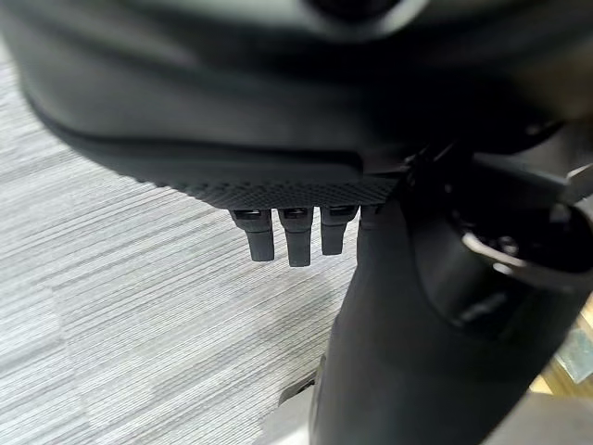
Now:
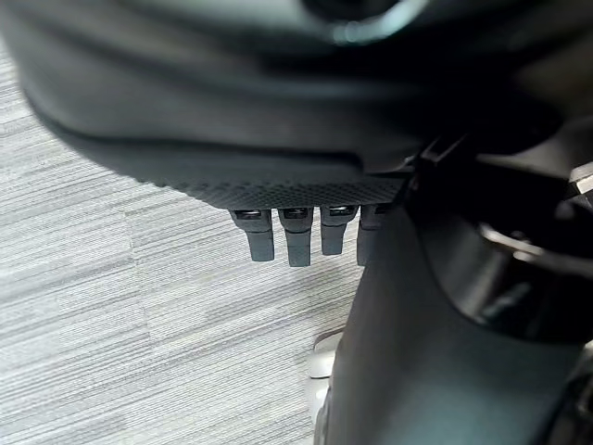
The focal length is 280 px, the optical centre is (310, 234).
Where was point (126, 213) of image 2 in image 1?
[53, 288]
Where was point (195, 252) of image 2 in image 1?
[135, 321]
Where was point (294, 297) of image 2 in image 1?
[251, 352]
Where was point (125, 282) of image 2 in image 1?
[57, 367]
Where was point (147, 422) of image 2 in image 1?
out of view
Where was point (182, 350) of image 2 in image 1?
[129, 437]
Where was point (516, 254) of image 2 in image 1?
moved
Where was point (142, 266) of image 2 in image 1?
[74, 346]
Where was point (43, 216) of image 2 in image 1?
out of view
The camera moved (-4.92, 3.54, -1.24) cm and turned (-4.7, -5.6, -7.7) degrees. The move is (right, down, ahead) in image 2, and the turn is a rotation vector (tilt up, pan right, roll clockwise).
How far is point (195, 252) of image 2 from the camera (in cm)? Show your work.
Same point in image 1: (135, 321)
Lens distortion: small
Corrected for the turn = (135, 321) rotated by (4.7, 5.6, 7.7) degrees = (166, 272)
Parallax in x = 166 - 195 = -29 px
Pixels from centre = 166 - 310 = -144 px
Depth = (focal length * move right - pixels from centre * move ahead) / parallax = (280 * (-4.92) - (-144) * (-1.24)) / (-29) = (-1377.6 - 178.56) / (-29) = -1556.16 / (-29) = 53.7 cm
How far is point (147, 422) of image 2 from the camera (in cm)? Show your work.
Same point in image 1: out of view, so can't triangulate
Estimated depth ~ 48.4 cm
